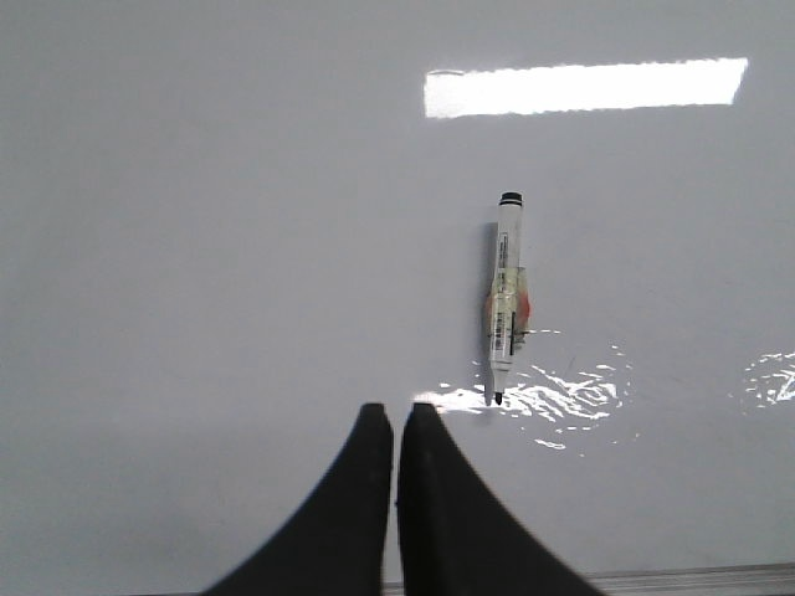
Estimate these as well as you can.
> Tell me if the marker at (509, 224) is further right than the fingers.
Yes.
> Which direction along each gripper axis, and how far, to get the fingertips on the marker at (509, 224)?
Right 7.7 cm / down 3.8 cm / forward 28.6 cm.
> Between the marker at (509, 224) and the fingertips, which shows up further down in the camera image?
The fingertips.
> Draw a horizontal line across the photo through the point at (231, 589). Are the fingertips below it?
No.
